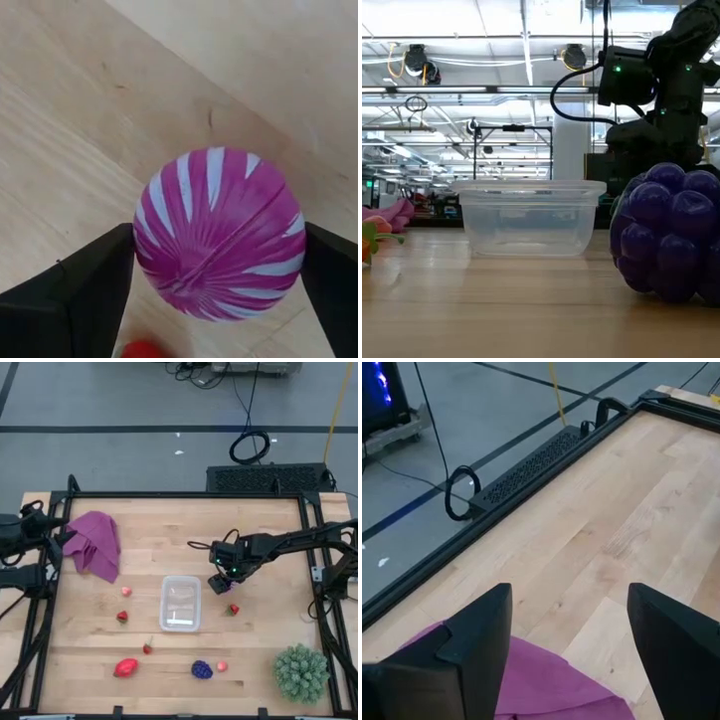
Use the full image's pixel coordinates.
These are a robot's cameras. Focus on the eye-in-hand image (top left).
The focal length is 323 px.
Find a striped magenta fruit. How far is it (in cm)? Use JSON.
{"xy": [219, 234], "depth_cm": 8.7}
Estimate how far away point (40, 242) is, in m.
0.154
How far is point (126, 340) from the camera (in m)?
0.158
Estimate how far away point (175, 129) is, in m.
0.122
